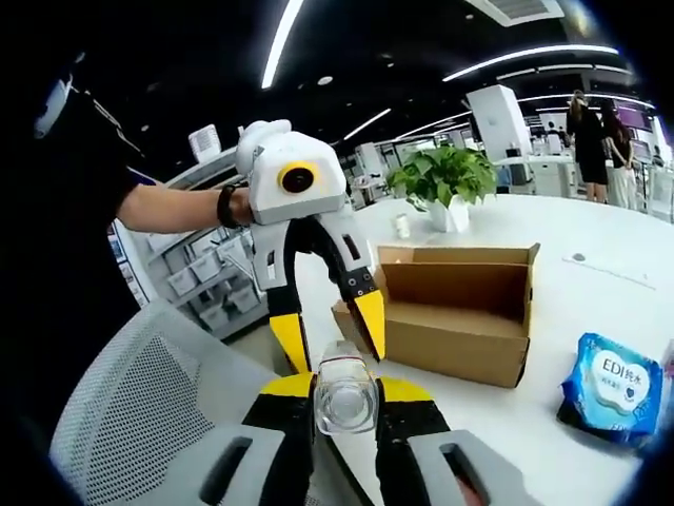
How far does the camera sit from pixel (502,216)? -> 66.4 centimetres
Is it pixel (512,306) or pixel (292,185) that's farther from the camera? -> pixel (512,306)
Is pixel (362,94) located more distant from the camera compared to pixel (352,246)? (yes/no) -> yes
How far from pixel (502,216) is pixel (292,185)? -> 82.3 centimetres
What depth does the camera see pixel (275,115) at? -> 308.8 centimetres
